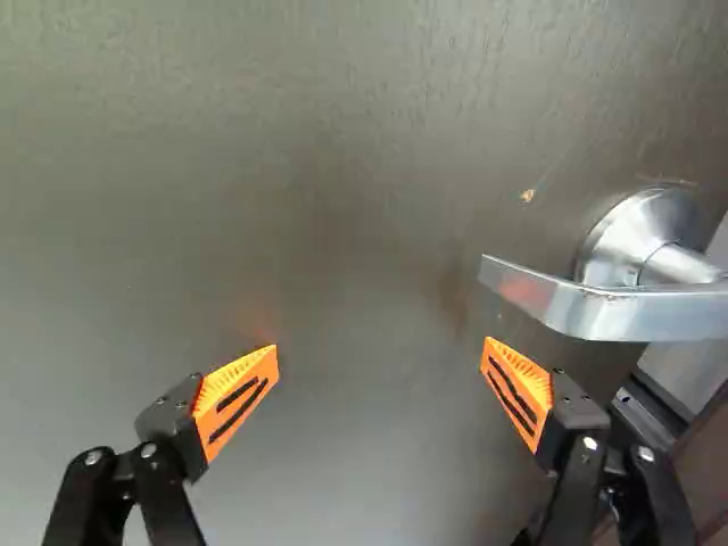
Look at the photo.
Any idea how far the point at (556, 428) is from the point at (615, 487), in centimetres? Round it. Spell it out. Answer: three centimetres
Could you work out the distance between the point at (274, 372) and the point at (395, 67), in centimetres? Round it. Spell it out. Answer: nineteen centimetres
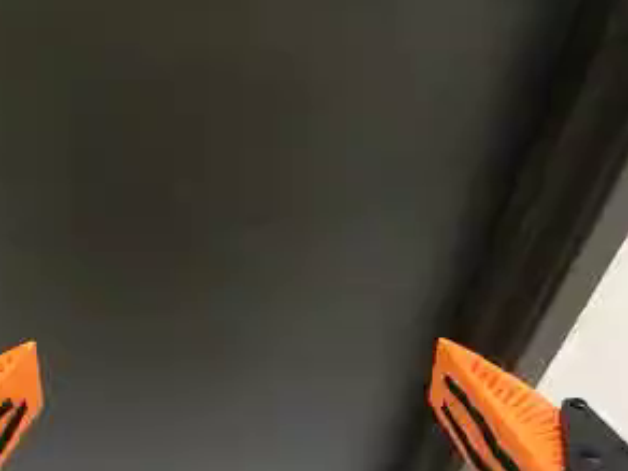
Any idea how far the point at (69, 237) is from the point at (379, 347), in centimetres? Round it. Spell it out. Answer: thirty-eight centimetres
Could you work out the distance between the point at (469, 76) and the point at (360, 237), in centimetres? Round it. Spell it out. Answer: seventeen centimetres
